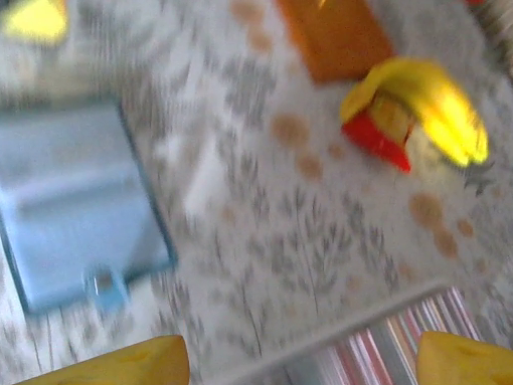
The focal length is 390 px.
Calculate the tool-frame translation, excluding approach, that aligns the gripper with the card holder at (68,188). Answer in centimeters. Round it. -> 17 to the left, then 4 down
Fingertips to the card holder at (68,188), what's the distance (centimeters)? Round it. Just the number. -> 26
